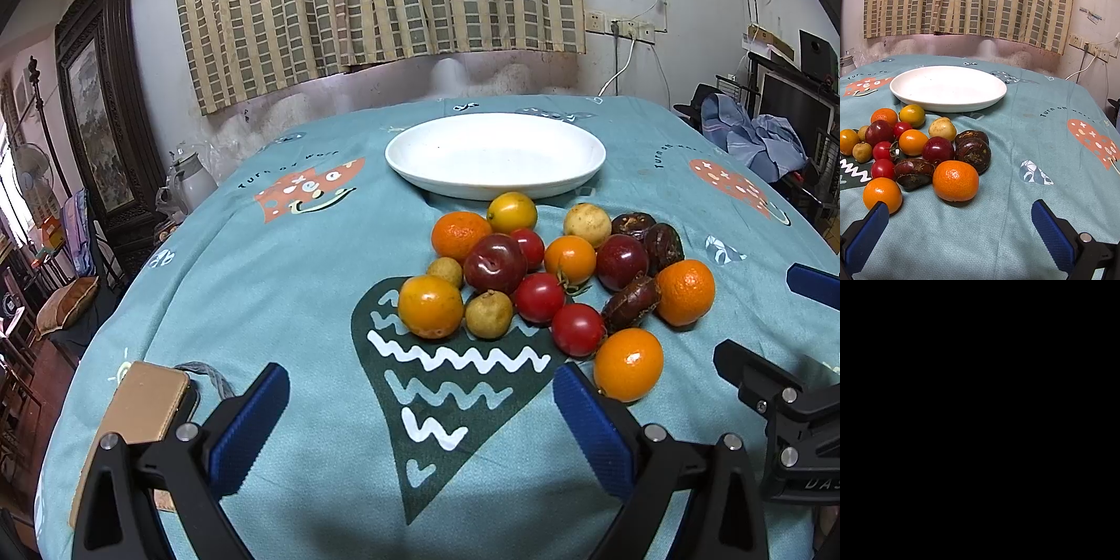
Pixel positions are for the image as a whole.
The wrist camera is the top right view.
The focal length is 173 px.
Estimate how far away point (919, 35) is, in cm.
100.9
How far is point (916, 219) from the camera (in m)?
0.15
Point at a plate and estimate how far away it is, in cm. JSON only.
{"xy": [948, 89], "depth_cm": 38.2}
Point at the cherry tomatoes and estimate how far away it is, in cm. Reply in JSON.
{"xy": [883, 151], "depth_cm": 19.4}
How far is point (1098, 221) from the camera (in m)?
0.14
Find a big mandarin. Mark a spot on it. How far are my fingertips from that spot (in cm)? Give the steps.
Where the fingertips would meet: at (962, 199), depth: about 12.9 cm
Big mandarin: at (955, 180), depth: about 15.3 cm
Forward = object depth - fingertip depth = 15.3 - 12.9 = 2.4 cm
Right of the fingertips: about -0.6 cm
Down from the fingertips: about -1.1 cm
Distance = sqrt(forward^2 + right^2 + down^2) = sqrt(2.4^2 + (-0.6)^2 + (-1.1)^2) = 2.7 cm
